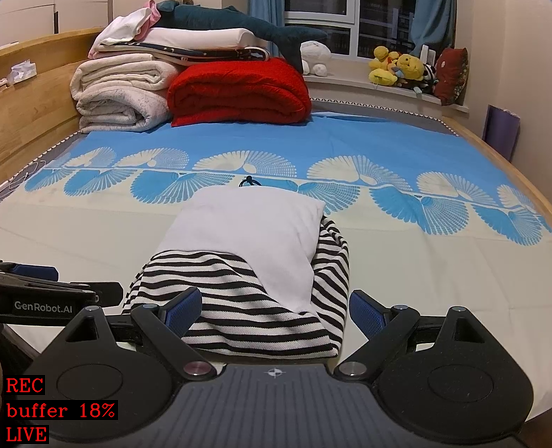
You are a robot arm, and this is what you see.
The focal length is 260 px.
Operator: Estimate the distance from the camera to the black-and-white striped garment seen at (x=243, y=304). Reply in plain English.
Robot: The depth is 267 millimeters.
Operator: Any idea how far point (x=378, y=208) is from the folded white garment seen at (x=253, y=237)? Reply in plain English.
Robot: I get 311 millimeters.
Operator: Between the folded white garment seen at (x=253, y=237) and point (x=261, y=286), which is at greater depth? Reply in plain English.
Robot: That's the folded white garment seen at (x=253, y=237).
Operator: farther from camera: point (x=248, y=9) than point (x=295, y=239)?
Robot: Yes
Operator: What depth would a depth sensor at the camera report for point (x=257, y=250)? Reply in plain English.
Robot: Maybe 319 millimeters.
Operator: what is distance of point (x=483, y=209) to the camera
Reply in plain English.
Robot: Maybe 530 millimeters.
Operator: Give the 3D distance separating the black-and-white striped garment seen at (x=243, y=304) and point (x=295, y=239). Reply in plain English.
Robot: Just about 112 millimeters.
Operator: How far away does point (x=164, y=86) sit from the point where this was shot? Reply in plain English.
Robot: About 939 millimeters.
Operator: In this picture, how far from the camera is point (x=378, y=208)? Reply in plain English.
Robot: That's 523 millimeters.
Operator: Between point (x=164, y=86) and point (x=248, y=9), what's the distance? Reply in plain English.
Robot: About 1196 millimeters, straight-line.
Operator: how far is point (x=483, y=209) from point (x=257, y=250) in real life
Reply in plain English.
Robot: My estimate is 603 millimeters.
